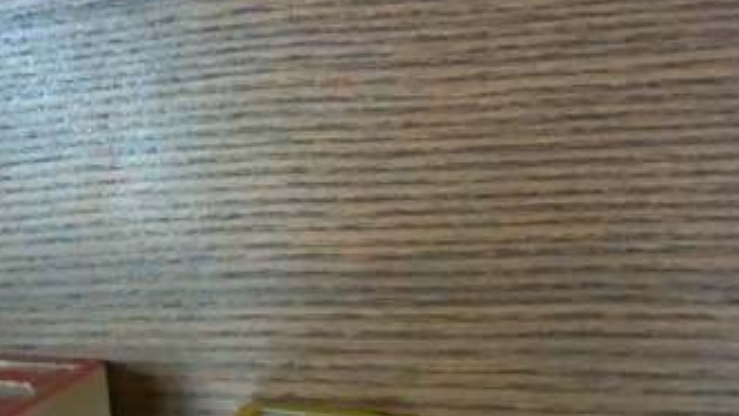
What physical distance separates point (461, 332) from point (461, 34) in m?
0.04

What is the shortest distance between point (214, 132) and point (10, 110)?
1.47 inches

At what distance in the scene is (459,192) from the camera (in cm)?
10.8

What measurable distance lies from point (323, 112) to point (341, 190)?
0.039ft

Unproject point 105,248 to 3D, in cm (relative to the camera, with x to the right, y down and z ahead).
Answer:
(-4.5, 0.7, 11.8)

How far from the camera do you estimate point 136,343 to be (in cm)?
11.9

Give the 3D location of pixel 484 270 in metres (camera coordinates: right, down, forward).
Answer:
(0.017, 0.009, 0.108)

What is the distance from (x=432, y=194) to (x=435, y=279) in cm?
1.3

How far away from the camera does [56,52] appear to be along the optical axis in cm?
11.6

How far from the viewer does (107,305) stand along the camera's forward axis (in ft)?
0.39

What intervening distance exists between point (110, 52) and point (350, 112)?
0.132 ft

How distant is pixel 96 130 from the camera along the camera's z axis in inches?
4.56

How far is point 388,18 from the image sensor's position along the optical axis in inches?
4.19

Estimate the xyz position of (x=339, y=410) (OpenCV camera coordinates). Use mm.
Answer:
(-5, 32, 114)

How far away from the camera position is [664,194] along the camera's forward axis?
0.10 meters

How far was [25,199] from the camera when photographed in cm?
12.0

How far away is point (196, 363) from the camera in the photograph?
118mm

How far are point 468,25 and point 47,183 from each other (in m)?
0.07
